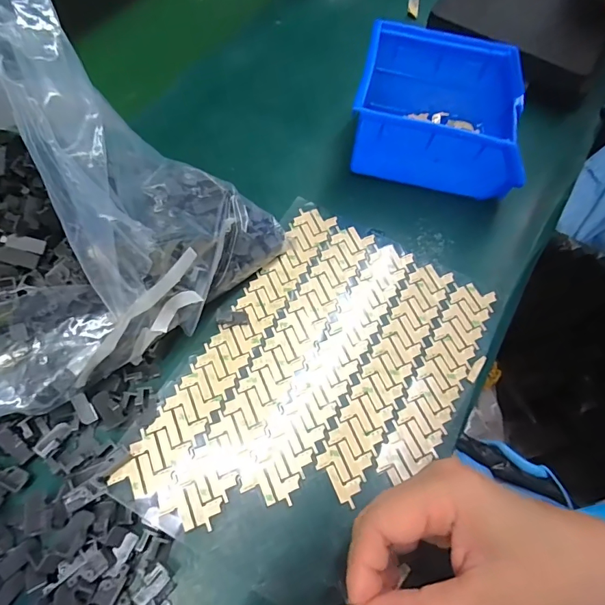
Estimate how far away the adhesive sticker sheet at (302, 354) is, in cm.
28.1
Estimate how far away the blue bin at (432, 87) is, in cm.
34.7
